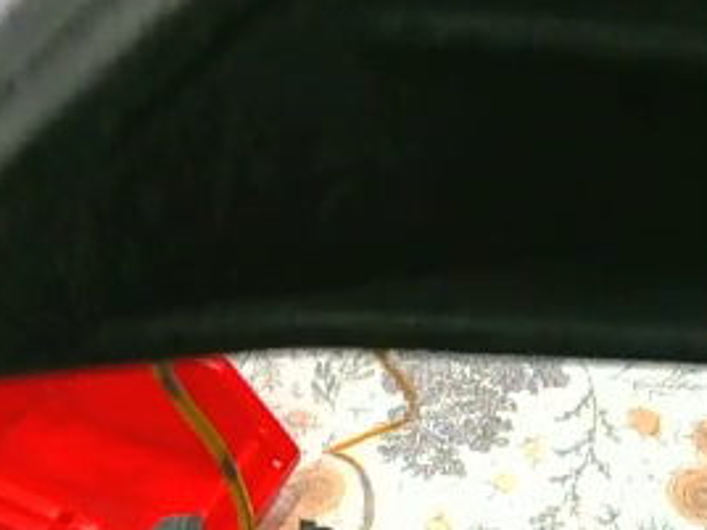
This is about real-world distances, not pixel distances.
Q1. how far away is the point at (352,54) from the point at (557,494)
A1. Just about 507 mm.

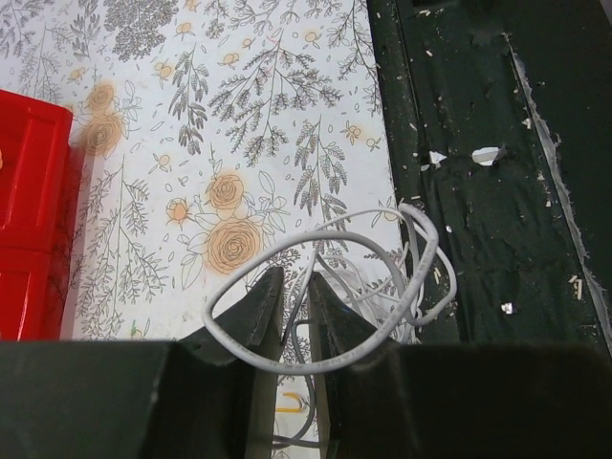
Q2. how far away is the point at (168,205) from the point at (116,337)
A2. Just about 98 mm.

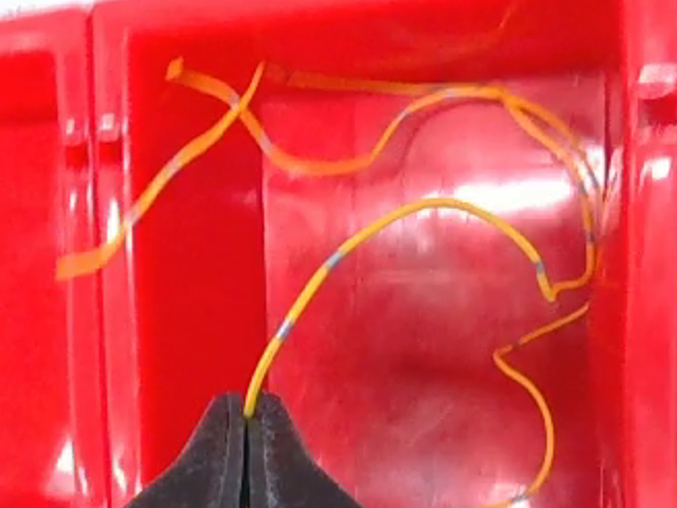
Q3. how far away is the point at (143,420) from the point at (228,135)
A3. Just about 84 mm.

